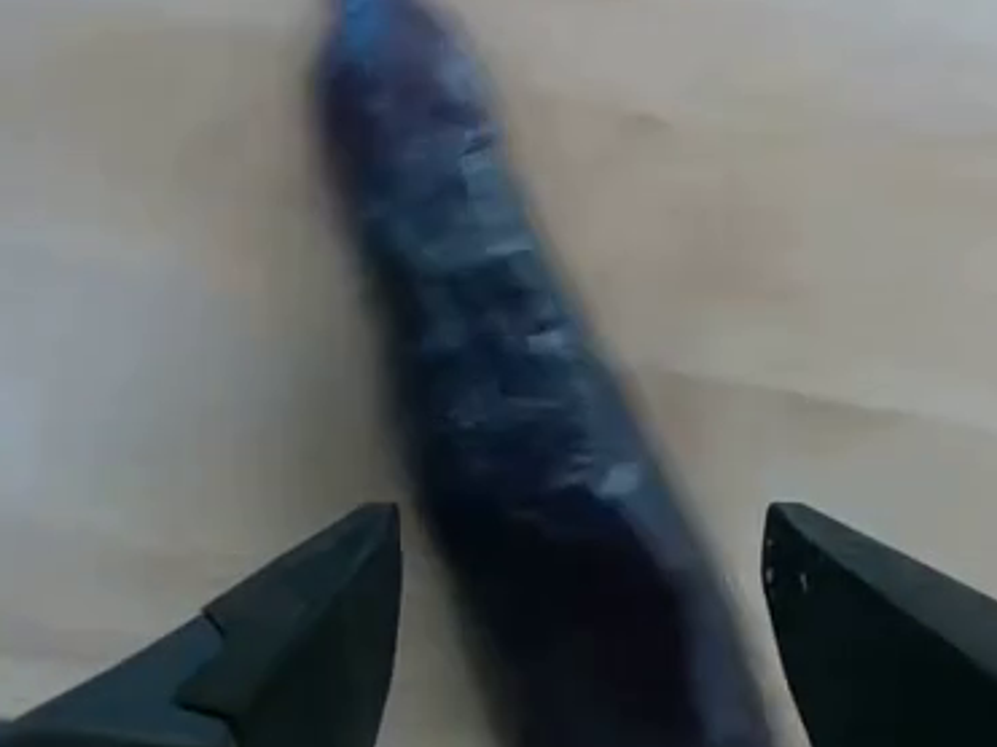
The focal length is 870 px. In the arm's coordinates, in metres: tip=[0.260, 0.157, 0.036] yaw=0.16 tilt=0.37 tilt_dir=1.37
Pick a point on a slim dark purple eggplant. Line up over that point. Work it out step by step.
Slim dark purple eggplant: pixel (511, 417)
Spot straight below the gripper: (571, 531)
Gap right in the picture ≈ -0.008 m
Gap up in the picture ≈ 0.017 m
Picture right, in the arm's axes = (cos(yaw), sin(yaw)) = (cos(0.16), sin(0.16)) = (0.987, 0.159)
Picture up, in the arm's axes = (-sin(yaw), cos(yaw)) = (-0.159, 0.987)
Move = gap right · picture right + gap up · picture up = -0.008 · (0.987, 0.159) + 0.017 · (-0.159, 0.987) = (-0.011, 0.016) m
Target = tip + move = (0.260, 0.157) + (-0.011, 0.016) = (0.249, 0.173) m
Distance to move = √((-0.011)² + 0.016²) = 0.019 m
Lined up before moving (within 0.02 m)? 0.019 < 0.02, so yes
